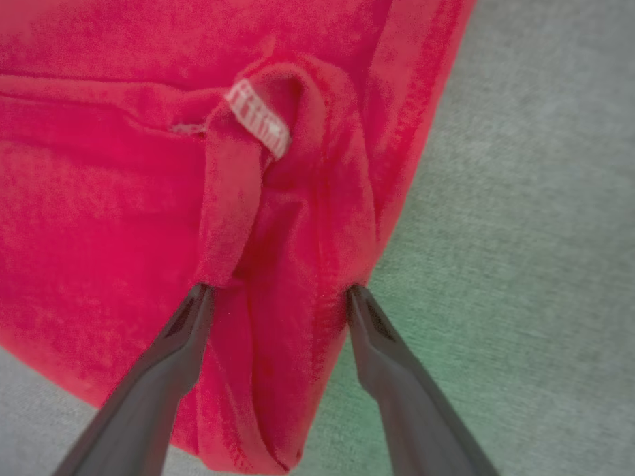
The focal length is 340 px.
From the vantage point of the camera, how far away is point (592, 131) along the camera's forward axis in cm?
10.4

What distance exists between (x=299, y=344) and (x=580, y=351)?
0.286 ft

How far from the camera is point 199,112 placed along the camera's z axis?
96mm

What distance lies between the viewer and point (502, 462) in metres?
0.117

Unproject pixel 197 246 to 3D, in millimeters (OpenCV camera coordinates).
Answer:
(-38, 3, 103)

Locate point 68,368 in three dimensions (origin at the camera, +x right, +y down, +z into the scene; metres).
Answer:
(-0.091, 0.048, 0.111)

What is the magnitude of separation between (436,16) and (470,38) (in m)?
0.013

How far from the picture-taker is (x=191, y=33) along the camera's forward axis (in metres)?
0.097

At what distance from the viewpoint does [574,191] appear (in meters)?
0.106

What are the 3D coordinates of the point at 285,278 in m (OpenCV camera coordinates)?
(-0.010, 0.012, 0.099)

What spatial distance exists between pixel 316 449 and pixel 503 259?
0.087 m

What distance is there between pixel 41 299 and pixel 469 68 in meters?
0.160

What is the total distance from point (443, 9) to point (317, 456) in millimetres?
144

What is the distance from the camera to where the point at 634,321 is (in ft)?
0.366

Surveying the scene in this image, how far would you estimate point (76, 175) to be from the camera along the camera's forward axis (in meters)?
0.100

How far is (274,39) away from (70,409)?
151 millimetres

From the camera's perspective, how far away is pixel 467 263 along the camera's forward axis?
0.107 meters

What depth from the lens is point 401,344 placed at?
0.269 feet
